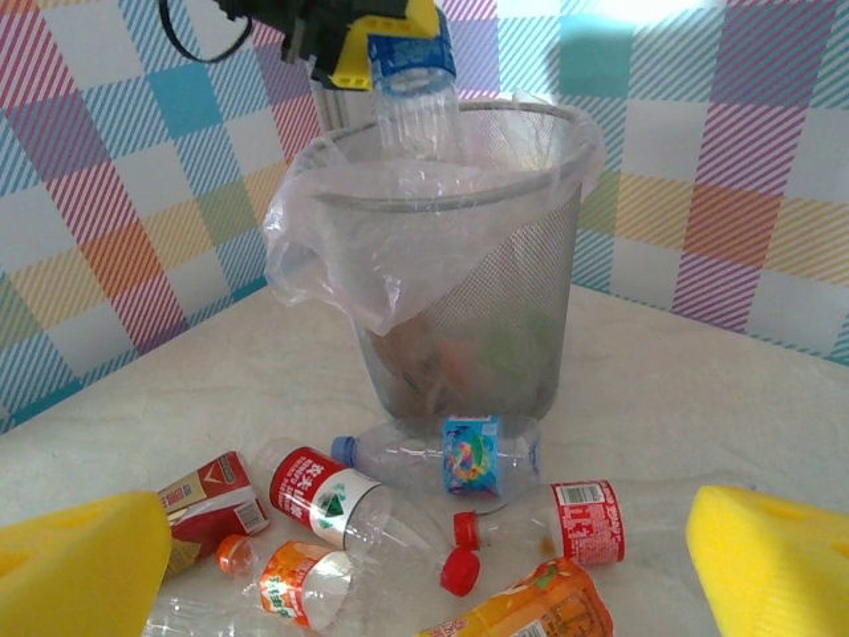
Question: How far should the jaws open to grab the blue label at (470, 438)?
Answer: ~45 millimetres.

Question: How far into the scene is the blue label at (470, 438), counting from the camera?
Answer: ~446 millimetres.

